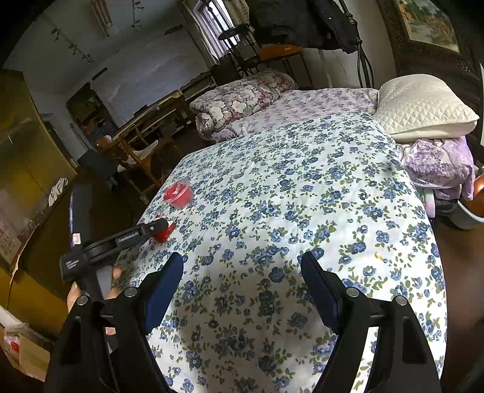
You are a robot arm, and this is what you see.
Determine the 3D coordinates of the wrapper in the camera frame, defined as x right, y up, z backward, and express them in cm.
(-11.9, -4.1, -26.8)

